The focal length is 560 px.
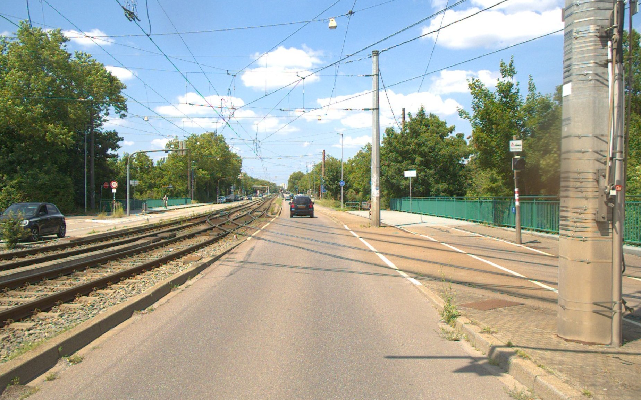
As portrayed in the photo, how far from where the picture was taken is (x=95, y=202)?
62.1m

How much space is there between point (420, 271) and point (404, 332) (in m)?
5.23

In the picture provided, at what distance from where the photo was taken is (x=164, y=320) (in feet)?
22.7

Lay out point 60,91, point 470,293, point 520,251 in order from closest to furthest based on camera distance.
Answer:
point 470,293, point 520,251, point 60,91

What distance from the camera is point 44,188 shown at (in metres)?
53.7

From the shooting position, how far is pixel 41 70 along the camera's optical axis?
2088 inches

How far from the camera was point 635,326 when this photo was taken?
22.3 feet

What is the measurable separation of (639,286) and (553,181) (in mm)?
12638

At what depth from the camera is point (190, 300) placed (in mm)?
8278

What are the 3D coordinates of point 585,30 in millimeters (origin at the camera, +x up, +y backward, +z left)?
(1665, -5743, -2728)

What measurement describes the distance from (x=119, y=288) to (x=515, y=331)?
266 inches

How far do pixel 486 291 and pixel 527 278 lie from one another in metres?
1.95

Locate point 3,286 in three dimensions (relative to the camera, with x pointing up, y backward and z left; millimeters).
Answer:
(-1385, -9456, 5342)

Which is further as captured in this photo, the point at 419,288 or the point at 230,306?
the point at 419,288

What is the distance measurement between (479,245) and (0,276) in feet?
42.4

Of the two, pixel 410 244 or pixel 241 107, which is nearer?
pixel 410 244

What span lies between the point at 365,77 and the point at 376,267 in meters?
17.7

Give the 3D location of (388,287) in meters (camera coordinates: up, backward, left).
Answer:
(-1.44, -9.60, -1.17)

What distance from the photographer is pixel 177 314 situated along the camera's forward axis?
7.24 meters

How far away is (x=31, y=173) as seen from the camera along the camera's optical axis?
53.4 metres

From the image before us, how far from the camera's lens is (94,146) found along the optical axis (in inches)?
2468

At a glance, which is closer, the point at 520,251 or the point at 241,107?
the point at 520,251

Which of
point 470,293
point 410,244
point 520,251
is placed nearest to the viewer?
point 470,293
